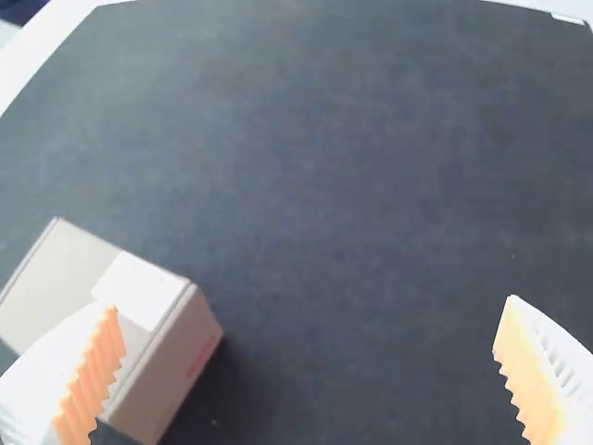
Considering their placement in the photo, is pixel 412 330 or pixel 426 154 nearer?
pixel 412 330

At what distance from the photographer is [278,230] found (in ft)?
1.65

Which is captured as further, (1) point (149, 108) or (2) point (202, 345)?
(1) point (149, 108)

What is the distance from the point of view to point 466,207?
49.4cm

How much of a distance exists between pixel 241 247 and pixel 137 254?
112 millimetres

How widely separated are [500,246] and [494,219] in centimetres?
3.3

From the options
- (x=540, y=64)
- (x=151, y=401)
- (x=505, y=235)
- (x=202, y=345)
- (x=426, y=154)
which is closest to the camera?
(x=151, y=401)

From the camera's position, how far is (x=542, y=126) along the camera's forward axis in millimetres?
553

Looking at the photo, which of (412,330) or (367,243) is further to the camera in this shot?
(367,243)

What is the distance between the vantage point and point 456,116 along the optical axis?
1.885ft

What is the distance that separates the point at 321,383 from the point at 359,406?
0.122ft

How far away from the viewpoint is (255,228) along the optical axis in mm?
506

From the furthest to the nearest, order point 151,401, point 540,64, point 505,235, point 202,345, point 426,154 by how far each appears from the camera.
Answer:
point 540,64 > point 426,154 > point 505,235 > point 202,345 > point 151,401

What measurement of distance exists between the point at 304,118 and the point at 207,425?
14.68 inches

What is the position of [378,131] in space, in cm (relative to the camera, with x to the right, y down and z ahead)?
(8.6, -11.7, 57.2)

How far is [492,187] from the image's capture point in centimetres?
50.4

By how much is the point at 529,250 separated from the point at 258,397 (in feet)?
0.94

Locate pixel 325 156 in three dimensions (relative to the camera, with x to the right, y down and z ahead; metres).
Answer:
(0.024, -0.085, 0.556)

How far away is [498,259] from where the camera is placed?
453 millimetres

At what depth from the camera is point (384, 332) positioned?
42.4cm

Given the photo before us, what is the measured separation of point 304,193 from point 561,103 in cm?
36.9

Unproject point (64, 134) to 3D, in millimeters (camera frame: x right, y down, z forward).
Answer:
(-346, -143, 652)

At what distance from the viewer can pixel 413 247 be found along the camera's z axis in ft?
1.55
